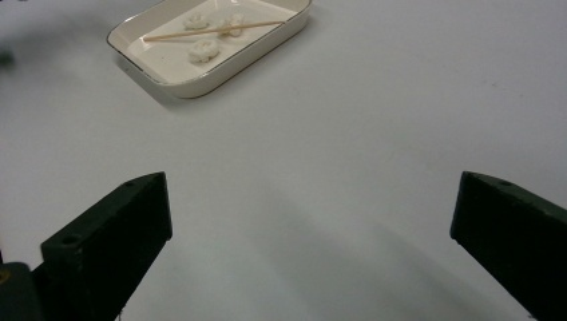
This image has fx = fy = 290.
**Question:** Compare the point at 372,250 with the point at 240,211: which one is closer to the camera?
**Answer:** The point at 372,250

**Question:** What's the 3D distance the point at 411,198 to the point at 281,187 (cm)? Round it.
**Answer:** Roughly 6 cm

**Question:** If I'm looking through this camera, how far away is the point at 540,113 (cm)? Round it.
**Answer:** Roughly 15 cm

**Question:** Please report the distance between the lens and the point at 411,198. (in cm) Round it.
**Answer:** Roughly 13 cm

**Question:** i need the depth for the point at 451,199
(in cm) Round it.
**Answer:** Roughly 13 cm

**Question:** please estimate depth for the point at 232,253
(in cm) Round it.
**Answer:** Roughly 13 cm

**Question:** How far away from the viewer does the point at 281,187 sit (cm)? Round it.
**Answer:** Roughly 15 cm

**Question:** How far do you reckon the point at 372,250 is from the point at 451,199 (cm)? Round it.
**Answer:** Roughly 4 cm

